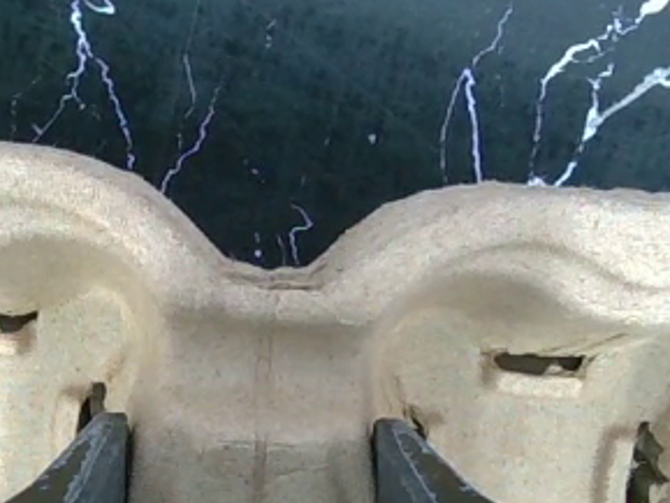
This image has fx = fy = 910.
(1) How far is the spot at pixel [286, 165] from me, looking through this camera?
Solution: Roughly 21.5cm
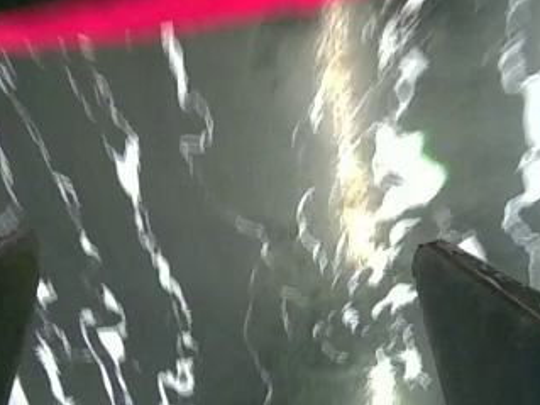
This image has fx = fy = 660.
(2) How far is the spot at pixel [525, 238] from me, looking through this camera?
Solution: Roughly 27.9cm
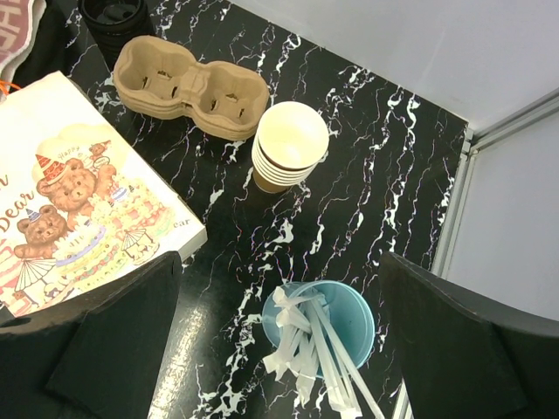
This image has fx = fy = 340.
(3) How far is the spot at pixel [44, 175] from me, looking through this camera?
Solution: Roughly 39.2cm
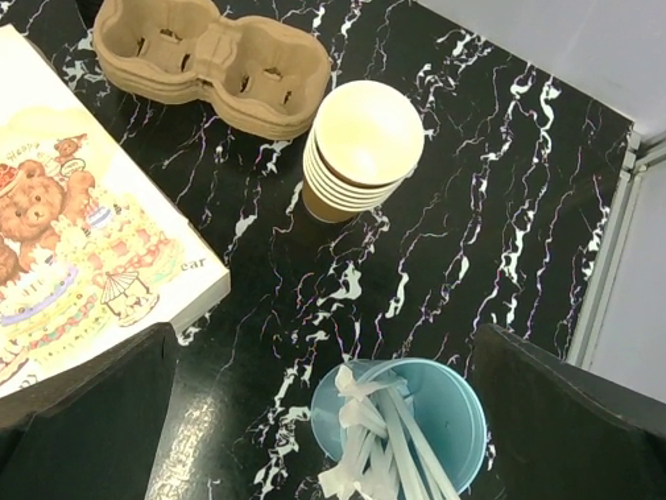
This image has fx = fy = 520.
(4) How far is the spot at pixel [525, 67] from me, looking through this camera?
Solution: Roughly 64.7cm
